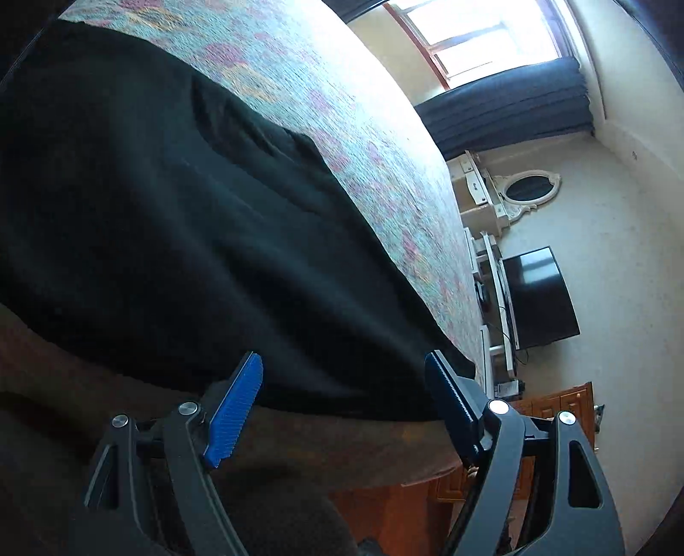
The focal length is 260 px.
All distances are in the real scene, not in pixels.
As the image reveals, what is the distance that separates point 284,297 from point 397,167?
1.474ft

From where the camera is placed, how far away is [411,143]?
71.0cm

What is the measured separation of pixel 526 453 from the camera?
57mm

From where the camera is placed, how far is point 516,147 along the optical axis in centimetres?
248.6

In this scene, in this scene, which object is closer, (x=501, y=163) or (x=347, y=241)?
(x=347, y=241)

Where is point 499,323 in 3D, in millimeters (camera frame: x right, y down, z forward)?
(1164, 264, 1636)

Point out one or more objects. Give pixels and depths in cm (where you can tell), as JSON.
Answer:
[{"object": "black pants", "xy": [180, 223], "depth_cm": 10.0}, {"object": "television", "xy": [539, 300], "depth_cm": 154.1}, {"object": "oval mirror", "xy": [526, 188]}, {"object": "floral bedspread", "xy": [351, 111], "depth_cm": 38.8}]

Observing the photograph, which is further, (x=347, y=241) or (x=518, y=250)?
(x=518, y=250)

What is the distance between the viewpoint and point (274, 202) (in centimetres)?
16.6

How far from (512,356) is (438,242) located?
1.366 meters

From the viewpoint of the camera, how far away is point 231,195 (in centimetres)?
13.3

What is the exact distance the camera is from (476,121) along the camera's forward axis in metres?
2.359

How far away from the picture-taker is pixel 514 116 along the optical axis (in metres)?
2.128

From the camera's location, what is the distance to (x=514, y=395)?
1.383 meters

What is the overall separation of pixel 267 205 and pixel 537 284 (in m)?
2.140

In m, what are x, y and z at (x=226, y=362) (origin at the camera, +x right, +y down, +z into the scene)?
(-0.053, 0.036, 0.114)

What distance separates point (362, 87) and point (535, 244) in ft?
7.533

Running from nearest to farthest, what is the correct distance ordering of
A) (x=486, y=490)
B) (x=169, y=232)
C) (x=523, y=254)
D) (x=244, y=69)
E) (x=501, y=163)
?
(x=486, y=490)
(x=169, y=232)
(x=244, y=69)
(x=523, y=254)
(x=501, y=163)
